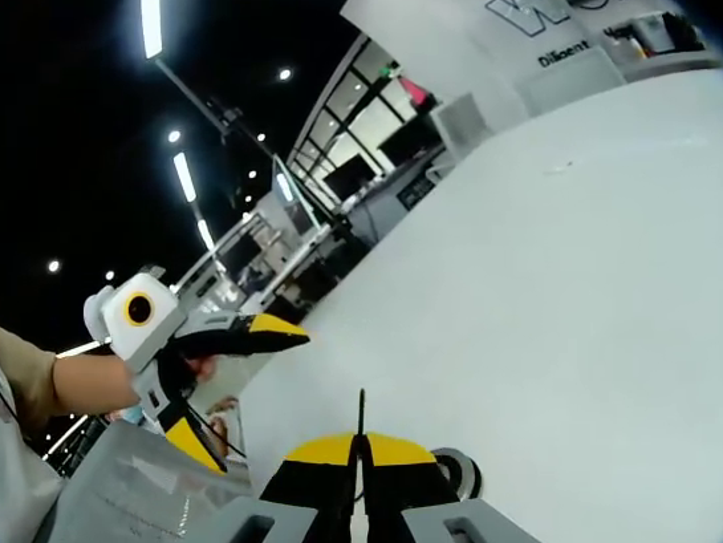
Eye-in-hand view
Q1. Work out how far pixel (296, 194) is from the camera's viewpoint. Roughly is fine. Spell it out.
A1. Seven hundred ten millimetres

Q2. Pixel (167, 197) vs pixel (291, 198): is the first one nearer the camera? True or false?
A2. False

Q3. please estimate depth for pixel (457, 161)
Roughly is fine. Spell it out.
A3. One thousand four hundred seventy-seven millimetres

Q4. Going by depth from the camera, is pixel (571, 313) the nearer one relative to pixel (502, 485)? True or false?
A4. False

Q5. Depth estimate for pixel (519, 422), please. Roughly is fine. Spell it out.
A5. One hundred twenty-five millimetres

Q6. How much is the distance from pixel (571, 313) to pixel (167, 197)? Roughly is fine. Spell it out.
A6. Three thousand eight hundred twenty-two millimetres

